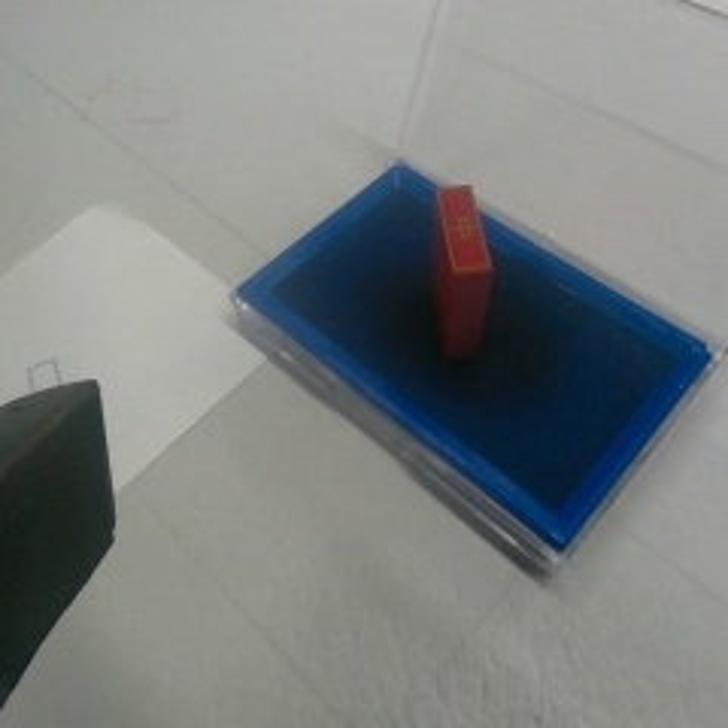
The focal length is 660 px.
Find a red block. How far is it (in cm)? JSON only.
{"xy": [462, 262], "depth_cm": 17.3}
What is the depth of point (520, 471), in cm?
18.6
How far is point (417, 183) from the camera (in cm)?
24.5
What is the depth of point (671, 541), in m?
0.189
